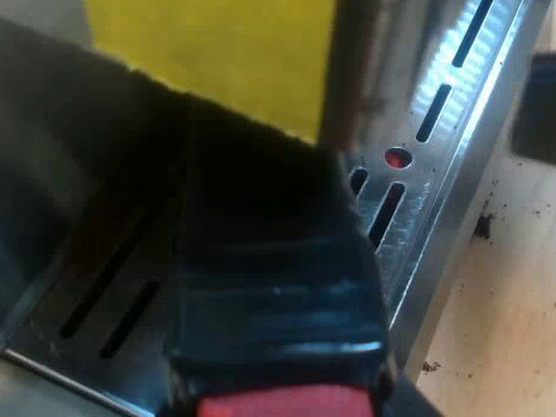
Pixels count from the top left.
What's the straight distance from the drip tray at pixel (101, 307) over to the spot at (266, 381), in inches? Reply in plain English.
The straight-line distance between the drip tray at pixel (101, 307) and the spot at (266, 381) is 6.5 in.
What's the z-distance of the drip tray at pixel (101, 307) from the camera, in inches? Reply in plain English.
The distance between the lens and the drip tray at pixel (101, 307) is 9.4 in.
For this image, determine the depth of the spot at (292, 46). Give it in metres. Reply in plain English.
The spot at (292, 46) appears at a camera distance of 0.064 m.
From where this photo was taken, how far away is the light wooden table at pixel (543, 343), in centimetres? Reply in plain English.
From where the picture was taken, the light wooden table at pixel (543, 343) is about 31.1 cm away.
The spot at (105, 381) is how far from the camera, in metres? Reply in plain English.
The camera is separated from the spot at (105, 381) by 0.225 m.
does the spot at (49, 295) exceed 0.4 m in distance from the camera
Nope.
